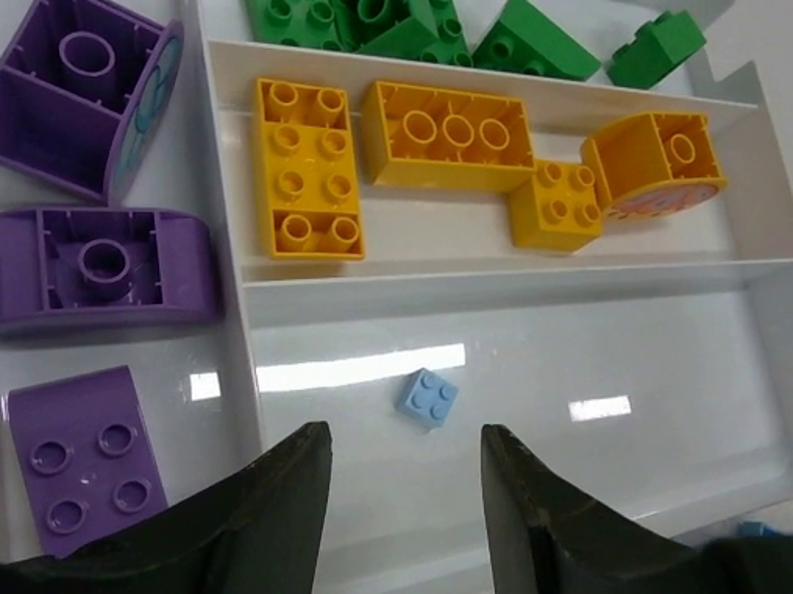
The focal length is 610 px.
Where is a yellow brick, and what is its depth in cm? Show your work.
Location: (553, 209)
Edges: (509, 205), (597, 205)
Size in pixels = 597 - 509 = 88 px
Physical size ≈ 3.5 cm
Distance = focal length × physical size / size in pixels = 610 × 3.5 / 88 = 24.3 cm
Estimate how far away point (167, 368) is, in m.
0.192
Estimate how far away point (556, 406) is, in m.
0.249
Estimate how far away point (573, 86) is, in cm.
24.7
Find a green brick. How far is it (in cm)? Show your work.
Location: (668, 41)
Edges: (637, 30), (670, 73)
Size in pixels = √((670 - 637)² + (73 - 30)²) = 54 px
Physical size ≈ 2.6 cm
Distance = focal length × physical size / size in pixels = 610 × 2.6 / 54 = 29.4 cm
